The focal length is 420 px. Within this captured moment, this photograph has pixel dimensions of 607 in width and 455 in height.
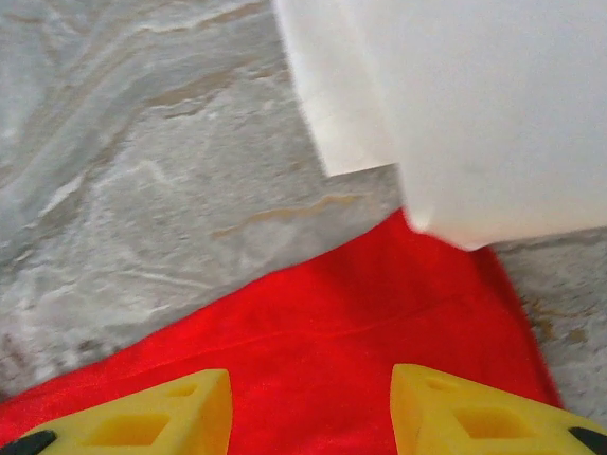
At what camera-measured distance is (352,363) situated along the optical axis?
0.137m

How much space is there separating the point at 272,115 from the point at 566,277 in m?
0.100

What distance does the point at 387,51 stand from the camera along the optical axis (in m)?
0.101

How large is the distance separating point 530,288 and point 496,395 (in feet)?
0.145

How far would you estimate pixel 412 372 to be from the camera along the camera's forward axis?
0.084 meters

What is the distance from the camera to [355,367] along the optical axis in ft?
0.448

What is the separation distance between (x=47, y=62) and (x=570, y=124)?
0.764 ft

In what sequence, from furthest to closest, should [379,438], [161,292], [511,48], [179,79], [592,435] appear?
[161,292] > [179,79] > [379,438] > [511,48] > [592,435]

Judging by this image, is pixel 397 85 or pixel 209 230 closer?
pixel 397 85

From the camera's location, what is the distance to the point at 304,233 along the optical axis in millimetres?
142

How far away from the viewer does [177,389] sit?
8.0 cm

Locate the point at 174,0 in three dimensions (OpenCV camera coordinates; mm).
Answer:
(-50, -88, 159)

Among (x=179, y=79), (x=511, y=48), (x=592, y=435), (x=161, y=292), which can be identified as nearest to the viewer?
(x=592, y=435)

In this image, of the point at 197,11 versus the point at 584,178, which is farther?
the point at 197,11

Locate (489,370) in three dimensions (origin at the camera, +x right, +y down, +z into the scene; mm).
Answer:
(51, 40, 113)

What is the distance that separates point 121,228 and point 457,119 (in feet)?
0.528

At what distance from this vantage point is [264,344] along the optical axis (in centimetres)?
15.5

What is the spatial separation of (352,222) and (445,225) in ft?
0.150

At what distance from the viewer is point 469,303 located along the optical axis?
114mm

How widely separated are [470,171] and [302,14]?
0.067 metres

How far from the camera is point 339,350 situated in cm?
13.9

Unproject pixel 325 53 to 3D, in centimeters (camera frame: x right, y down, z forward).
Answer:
(0.6, -4.7, 11.2)

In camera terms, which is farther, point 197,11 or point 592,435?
point 197,11
